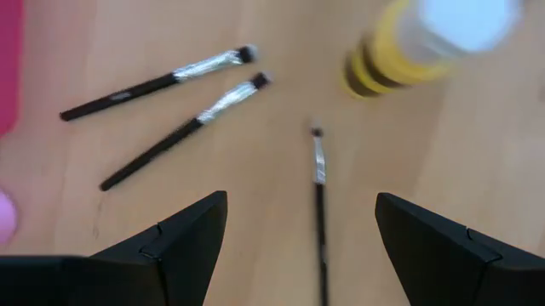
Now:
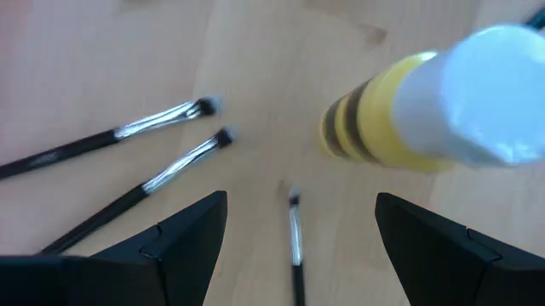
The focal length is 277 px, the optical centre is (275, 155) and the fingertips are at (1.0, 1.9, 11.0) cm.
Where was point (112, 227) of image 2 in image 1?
[175, 151]
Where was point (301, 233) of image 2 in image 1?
[324, 160]
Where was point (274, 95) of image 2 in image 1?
[302, 46]
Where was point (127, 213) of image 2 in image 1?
[185, 140]
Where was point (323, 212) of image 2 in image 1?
[342, 143]
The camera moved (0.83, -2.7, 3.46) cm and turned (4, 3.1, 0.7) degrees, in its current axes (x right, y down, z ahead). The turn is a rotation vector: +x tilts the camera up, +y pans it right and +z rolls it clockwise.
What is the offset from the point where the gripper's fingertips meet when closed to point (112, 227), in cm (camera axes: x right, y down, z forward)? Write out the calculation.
Match in image 1: (175, 151)
Lens distortion: small
Without the rotation = (175, 151) rotated by (-4, -3.1, -0.7) degrees = (158, 172)
Disparity in y = 172 − 227 = -55 px
Pixels from centre = 172 − 155 = 17 px
Depth = (focal length × move down − pixels from centre × move ahead) / disparity = (277 × (-2.7) − 17 × 3.46) / (-55) = (-747.9 − 58.82) / (-55) = -806.72 / (-55) = 14.7 cm
Right of the camera = (x − centre x) × depth / focal length = (112 − 275) × 14.7 / 277 = -8.7 cm
Down from the camera = (y − centre y) × depth / focal length = (227 − 155) × 14.7 / 277 = 3.8 cm
Offset = (right, down, depth) − fingertips = (-8.7, 3.8, 14.7) − (1.0, 1.9, 11.0) = (-9.7, 1.9, 3.7) cm
Would the fingertips close on that exact spot? no
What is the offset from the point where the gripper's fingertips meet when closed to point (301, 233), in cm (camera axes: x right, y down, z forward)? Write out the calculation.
Match in image 1: (324, 160)
Lens distortion: small
Without the rotation = (324, 160) rotated by (-4, -3.1, -0.7) degrees = (309, 179)
Disparity in y = 179 − 233 = -54 px
Pixels from centre = 179 − 155 = 24 px
Depth = (focal length × move down − pixels from centre × move ahead) / disparity = (277 × (-2.7) − 24 × 3.46) / (-54) = (-747.9 − 83.04) / (-54) = -830.94 / (-54) = 15.4 cm
Right of the camera = (x − centre x) × depth / focal length = (301 − 275) × 15.4 / 277 = 1.4 cm
Down from the camera = (y − centre y) × depth / focal length = (233 − 155) × 15.4 / 277 = 4.3 cm
Offset = (right, down, depth) − fingertips = (1.4, 4.3, 15.4) − (1.0, 1.9, 11.0) = (0.4, 2.4, 4.4) cm
Would the fingertips close on that exact spot? no
